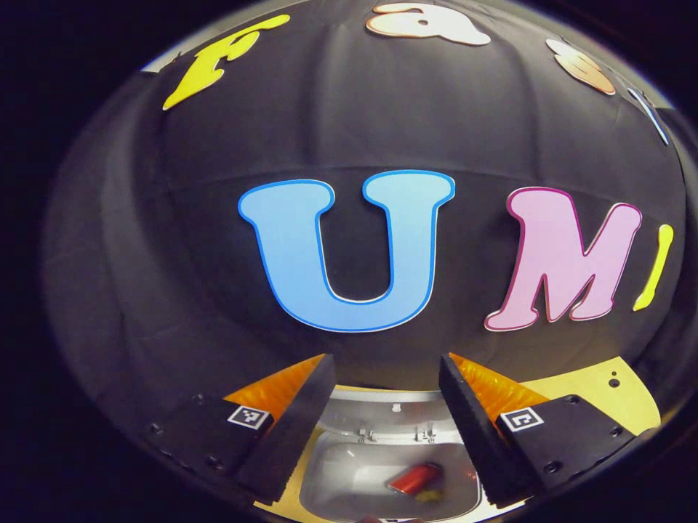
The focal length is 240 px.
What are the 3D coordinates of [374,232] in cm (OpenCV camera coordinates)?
(3.7, -5.0, 34.9)

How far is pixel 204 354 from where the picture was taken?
53.1 centimetres

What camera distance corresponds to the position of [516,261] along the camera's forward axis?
1.034 ft

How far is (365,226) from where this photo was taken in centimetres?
34.7

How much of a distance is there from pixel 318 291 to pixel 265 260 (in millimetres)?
114

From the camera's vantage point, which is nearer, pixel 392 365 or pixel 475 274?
pixel 475 274

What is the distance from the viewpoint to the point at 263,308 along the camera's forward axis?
1.492ft

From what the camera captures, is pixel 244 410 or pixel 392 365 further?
pixel 392 365

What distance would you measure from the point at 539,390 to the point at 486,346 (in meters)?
0.361

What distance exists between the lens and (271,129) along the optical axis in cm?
31.2

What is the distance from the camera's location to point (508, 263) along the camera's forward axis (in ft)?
1.056

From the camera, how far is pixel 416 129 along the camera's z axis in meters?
0.277

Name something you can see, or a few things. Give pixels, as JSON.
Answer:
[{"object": "red pop can", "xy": [415, 477]}]

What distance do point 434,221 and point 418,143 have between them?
0.137 m

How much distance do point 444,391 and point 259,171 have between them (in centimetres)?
40.5

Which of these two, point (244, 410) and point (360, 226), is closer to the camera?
point (244, 410)

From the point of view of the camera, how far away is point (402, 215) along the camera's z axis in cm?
33.0

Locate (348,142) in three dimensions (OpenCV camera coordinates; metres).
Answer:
(-0.007, -0.199, 0.302)
